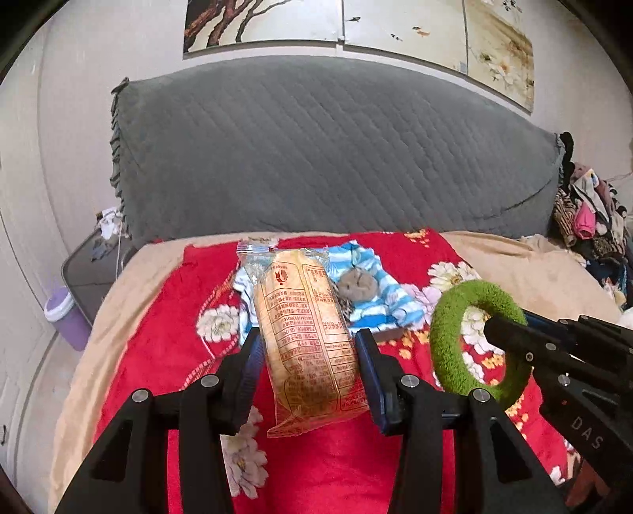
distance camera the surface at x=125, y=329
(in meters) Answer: 0.401 metres.
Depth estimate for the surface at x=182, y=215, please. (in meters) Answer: 0.718 metres.
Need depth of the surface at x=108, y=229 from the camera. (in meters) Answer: 0.815 metres.
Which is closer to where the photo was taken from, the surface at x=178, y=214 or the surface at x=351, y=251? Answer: The surface at x=351, y=251.
